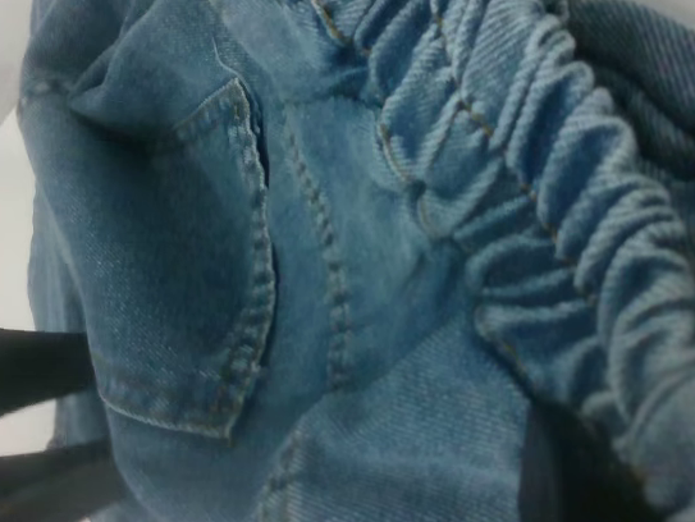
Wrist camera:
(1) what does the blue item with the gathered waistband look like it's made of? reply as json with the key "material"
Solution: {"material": "denim"}
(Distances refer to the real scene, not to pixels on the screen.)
(2) how far between pixel (174, 434) and pixel (257, 5)
Use a full sentence.
Solution: A string stretched from pixel (174, 434) to pixel (257, 5) would measure 0.117 m.
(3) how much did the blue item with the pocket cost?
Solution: i can't tell its price from the photo.
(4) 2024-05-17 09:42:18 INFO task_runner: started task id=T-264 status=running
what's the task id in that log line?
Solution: the task id is T-264.
(5) How much distance lies between pixel (27, 187) and the stitched pocket at (197, 269), point to point? Use a full sentence.
Solution: Pixel (27, 187) and the stitched pocket at (197, 269) sit about 0.388 m from each other.
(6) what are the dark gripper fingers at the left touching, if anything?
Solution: looks like the blue garment
(7) What's the z-distance of the stitched pocket at (197, 269) from the camera? Use a full sentence.
Solution: The stitched pocket at (197, 269) appears at a camera distance of 0.239 m.
